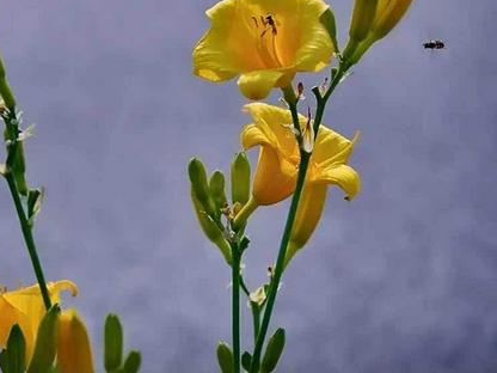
Query: Let me know the depth of the tall green stem seen at (293,207). Use mm.
Result: approx. 821 mm
Query: So how far is the flower petal seen at (224,44) from the tall green stem seen at (293,207) (mm)?
Result: approx. 91 mm
